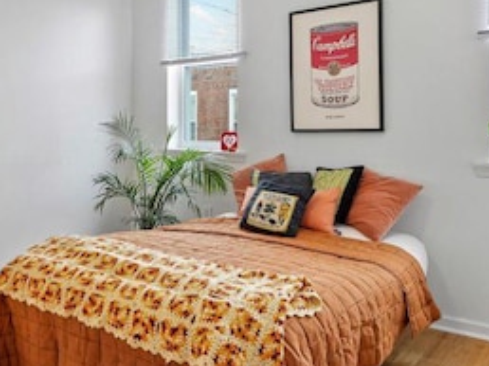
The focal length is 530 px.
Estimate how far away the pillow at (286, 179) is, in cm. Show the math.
Edges: (253, 179), (313, 180)
Real span ≈ 36.0 cm
Span in the image = √((313 − 253)² + (180 − 179)²) = 60 px
Distance = focal length × real span / span in the image = 530 × 36.0 / 60 = 318.0 cm
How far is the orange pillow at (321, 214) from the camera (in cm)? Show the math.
Edges: (332, 189), (326, 234)
Real span ≈ 24.8 cm
Span in the image = √((332 − 326)² + (234 − 189)²) = 45 px
Distance = focal length × real span / span in the image = 530 × 24.8 / 45 = 292.1 cm
